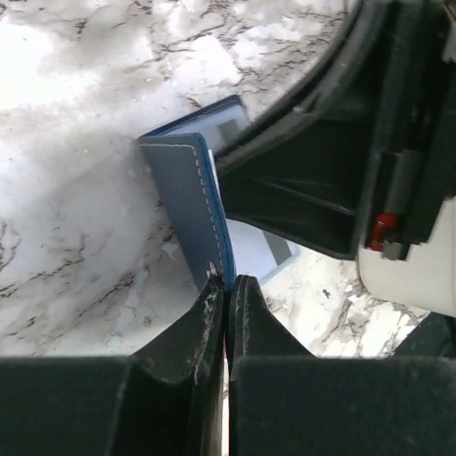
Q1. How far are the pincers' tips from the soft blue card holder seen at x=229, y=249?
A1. approx. 1.9 cm

